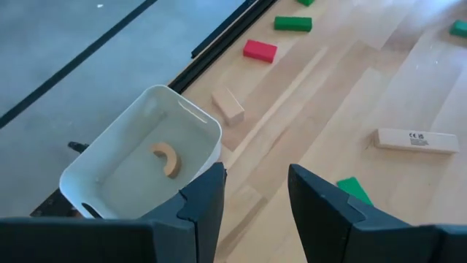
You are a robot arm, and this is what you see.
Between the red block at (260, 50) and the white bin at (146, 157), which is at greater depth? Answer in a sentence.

Between the white bin at (146, 157) and the red block at (260, 50), the one that lies farther from the camera is the red block.

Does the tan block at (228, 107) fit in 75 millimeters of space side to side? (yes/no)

yes

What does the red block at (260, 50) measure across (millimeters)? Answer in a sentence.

The red block at (260, 50) measures 35 millimeters across.

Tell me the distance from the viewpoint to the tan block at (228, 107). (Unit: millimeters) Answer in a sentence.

The tan block at (228, 107) has a depth from the camera of 396 millimeters.

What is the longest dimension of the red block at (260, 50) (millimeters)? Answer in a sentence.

At full length, the red block at (260, 50) measures close to 61 millimeters.

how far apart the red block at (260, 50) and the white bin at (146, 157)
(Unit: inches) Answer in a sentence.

The white bin at (146, 157) lies at a distance from the red block at (260, 50) of about 11.4 inches.

